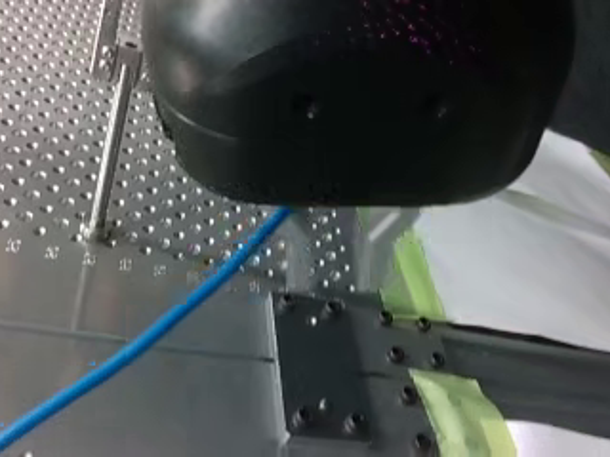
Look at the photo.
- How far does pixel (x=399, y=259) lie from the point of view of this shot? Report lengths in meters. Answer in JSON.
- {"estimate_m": 0.45}
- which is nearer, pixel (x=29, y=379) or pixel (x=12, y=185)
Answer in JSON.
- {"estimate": "pixel (x=29, y=379)"}
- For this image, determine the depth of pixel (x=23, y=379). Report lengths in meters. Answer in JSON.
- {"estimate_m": 0.26}
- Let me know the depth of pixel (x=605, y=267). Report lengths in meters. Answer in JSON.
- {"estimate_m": 0.59}
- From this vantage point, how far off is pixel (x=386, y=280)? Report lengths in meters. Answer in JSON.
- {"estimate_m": 0.42}
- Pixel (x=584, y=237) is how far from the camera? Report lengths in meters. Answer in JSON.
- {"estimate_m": 0.63}
